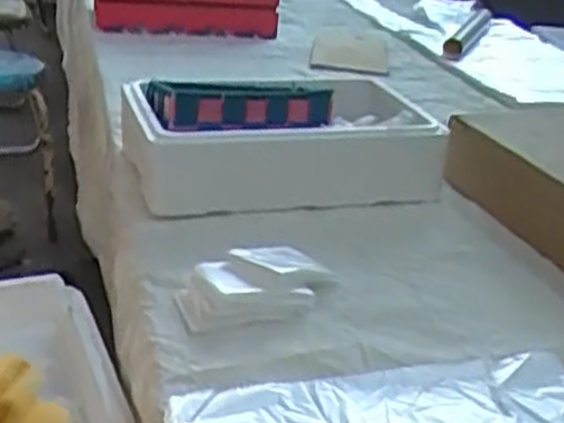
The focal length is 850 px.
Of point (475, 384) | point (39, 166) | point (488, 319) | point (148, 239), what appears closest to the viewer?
point (475, 384)

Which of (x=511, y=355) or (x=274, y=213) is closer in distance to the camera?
(x=511, y=355)

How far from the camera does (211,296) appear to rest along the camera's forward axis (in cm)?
68.6

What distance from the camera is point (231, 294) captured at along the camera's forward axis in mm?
676

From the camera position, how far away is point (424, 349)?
2.167 ft

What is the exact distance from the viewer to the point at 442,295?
734 millimetres

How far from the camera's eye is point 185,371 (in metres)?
0.622

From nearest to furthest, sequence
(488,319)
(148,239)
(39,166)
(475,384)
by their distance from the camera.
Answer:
1. (475,384)
2. (488,319)
3. (148,239)
4. (39,166)

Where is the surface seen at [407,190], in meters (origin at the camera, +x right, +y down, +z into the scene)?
(0.132, -0.022, 0.889)

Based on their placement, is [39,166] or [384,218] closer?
[384,218]

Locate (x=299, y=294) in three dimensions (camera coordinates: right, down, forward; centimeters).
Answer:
(1.5, 6.8, 69.3)

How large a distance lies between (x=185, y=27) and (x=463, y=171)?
0.840m

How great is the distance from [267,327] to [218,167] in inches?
8.02

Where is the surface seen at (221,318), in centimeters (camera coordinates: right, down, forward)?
(-4.8, 8.4, 66.9)

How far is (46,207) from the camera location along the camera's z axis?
1.922 meters

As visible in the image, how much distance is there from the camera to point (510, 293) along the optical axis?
738mm

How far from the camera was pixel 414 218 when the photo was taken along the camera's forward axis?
34.86 inches

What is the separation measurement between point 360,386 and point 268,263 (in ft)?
0.505

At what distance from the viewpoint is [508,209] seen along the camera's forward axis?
0.876m

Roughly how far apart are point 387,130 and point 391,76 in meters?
0.497

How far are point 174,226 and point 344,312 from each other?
219mm

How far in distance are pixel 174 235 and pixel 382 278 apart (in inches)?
8.02

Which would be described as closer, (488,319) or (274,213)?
(488,319)
